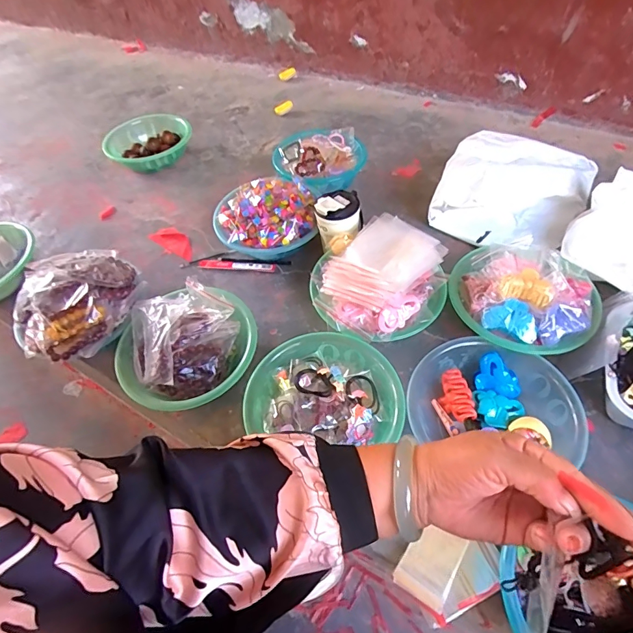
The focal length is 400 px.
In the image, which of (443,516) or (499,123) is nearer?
(443,516)

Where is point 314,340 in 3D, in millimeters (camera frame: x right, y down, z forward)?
(-3, 41, 682)

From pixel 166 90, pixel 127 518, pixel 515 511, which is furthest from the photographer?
pixel 166 90

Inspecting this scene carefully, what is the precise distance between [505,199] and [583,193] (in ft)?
0.540

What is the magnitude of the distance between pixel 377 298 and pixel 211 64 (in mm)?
1427

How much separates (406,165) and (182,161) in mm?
623

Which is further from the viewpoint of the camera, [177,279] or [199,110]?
[199,110]

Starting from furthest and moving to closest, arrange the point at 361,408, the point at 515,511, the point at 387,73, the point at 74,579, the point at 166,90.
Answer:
the point at 166,90
the point at 387,73
the point at 361,408
the point at 515,511
the point at 74,579

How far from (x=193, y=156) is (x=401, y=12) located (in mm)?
697

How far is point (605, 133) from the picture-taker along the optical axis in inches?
42.30

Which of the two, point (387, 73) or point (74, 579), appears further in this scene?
point (387, 73)

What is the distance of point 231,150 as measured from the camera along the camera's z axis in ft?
3.869

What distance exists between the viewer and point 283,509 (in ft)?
0.938

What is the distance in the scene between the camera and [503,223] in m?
0.894

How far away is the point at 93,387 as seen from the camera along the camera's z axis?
3.201ft

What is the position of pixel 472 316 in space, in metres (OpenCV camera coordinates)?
(0.266, 0.001, 0.685)

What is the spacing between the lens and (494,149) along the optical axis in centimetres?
89.6

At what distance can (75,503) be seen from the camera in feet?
0.789

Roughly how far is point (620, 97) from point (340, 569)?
4.162 feet

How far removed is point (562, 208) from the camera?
2.782 feet

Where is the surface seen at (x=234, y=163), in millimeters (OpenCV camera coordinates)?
(-231, -434, 1137)

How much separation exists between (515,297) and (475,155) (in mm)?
404

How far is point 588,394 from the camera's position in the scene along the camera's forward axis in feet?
2.155
